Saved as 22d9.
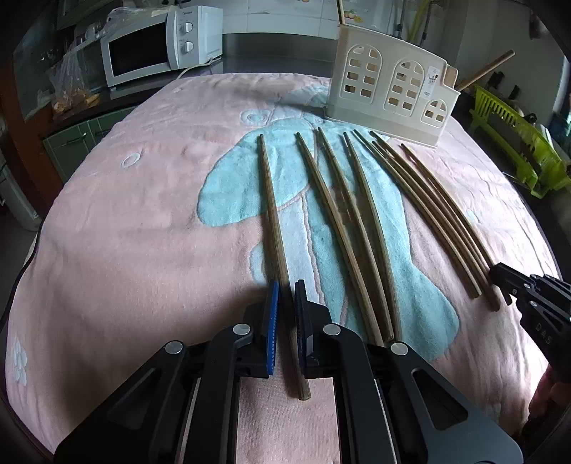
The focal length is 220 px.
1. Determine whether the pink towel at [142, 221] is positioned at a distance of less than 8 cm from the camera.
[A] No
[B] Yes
A
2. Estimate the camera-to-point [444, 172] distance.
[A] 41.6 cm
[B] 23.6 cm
B
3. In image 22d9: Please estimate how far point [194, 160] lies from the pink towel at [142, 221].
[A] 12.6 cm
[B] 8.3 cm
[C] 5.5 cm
B
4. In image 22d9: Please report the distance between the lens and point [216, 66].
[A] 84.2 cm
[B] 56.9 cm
B
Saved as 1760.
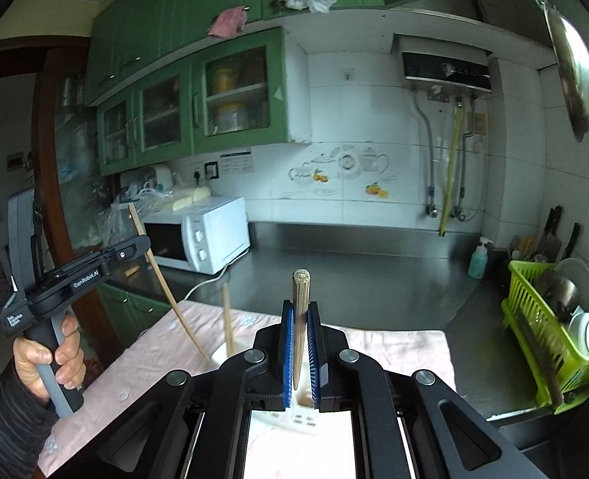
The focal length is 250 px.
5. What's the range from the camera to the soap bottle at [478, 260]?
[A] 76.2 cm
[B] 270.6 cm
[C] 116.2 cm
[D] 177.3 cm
A
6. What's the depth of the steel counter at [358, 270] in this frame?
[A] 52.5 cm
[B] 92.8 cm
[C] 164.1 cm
B
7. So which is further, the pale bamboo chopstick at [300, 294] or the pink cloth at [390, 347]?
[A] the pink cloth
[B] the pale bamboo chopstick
A
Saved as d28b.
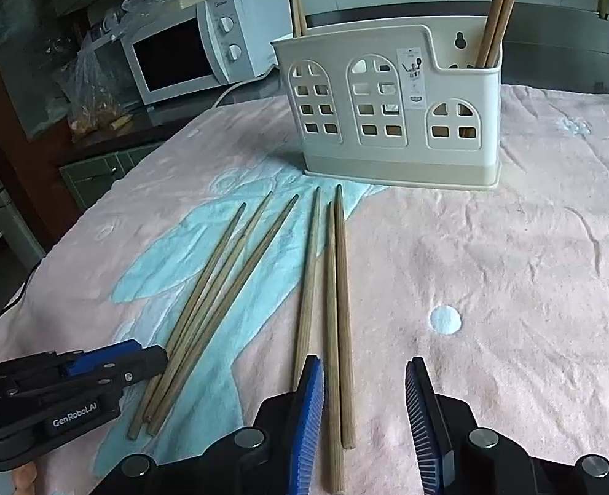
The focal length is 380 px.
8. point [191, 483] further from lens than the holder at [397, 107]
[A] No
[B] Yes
A
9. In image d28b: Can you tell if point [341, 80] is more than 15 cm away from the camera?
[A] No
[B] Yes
B
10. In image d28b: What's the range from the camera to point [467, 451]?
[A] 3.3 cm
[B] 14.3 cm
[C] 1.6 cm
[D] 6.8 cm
D
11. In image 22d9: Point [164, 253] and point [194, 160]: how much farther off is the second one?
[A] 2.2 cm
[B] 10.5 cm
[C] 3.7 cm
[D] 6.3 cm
D
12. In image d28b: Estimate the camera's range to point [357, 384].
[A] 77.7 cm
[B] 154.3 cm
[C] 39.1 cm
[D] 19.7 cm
D
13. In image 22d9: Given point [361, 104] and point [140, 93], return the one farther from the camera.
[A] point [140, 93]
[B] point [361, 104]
A
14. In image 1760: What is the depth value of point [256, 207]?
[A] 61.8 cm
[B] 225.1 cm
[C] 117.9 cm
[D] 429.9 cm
C
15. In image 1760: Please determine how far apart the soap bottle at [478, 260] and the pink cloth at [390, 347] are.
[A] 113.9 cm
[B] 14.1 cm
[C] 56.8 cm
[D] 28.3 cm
C
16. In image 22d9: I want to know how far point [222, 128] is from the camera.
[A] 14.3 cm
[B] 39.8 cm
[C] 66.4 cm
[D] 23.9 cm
D
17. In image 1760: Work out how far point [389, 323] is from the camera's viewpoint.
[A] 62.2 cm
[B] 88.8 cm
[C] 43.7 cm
A
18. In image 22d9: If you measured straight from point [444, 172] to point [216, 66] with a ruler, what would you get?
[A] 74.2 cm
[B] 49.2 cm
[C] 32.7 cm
A
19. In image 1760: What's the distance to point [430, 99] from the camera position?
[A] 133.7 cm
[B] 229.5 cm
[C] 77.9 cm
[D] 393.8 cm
C
